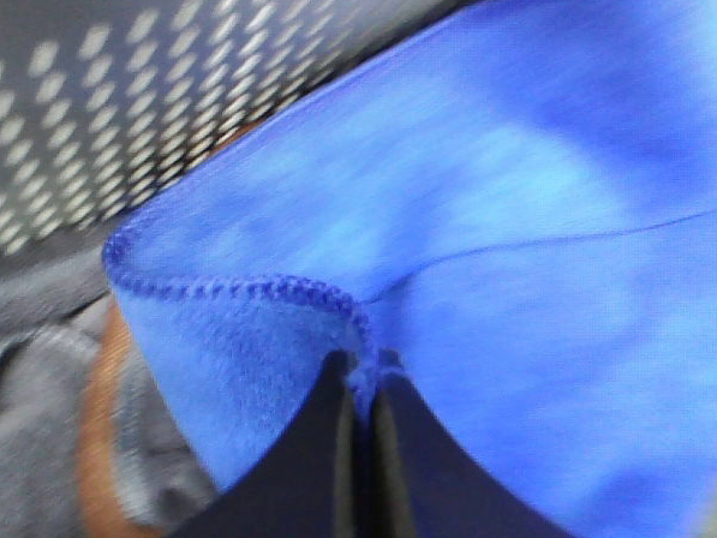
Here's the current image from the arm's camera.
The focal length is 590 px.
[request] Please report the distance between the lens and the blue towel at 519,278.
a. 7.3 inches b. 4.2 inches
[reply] a
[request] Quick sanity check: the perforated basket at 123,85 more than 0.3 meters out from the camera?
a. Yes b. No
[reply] b
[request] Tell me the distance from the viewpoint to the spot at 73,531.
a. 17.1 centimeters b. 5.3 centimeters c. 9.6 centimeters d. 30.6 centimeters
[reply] a
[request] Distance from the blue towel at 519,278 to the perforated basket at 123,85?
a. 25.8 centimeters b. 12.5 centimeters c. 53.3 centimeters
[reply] b
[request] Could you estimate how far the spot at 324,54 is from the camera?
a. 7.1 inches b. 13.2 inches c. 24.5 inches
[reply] a
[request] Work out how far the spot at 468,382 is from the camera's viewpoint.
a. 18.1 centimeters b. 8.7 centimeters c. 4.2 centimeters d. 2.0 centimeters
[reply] a
